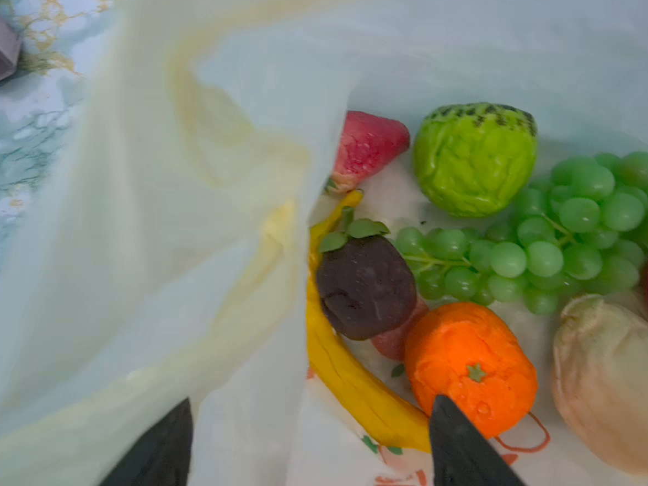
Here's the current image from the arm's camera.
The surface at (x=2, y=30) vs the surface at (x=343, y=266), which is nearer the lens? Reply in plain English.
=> The surface at (x=343, y=266) is nearer the lens.
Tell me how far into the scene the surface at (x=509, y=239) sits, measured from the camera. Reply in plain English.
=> Estimated at 23.3 centimetres.
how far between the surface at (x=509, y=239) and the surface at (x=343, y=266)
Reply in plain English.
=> Somewhere around 10.3 centimetres.
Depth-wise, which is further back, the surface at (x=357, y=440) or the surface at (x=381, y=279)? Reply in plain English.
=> It would be the surface at (x=357, y=440).
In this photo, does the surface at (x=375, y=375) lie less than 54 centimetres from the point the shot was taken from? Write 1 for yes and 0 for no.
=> 1
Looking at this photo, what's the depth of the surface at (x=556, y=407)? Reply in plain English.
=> Roughly 24.1 centimetres from the viewpoint.
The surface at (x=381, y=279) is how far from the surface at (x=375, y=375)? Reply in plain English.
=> They're about 7.3 centimetres apart.
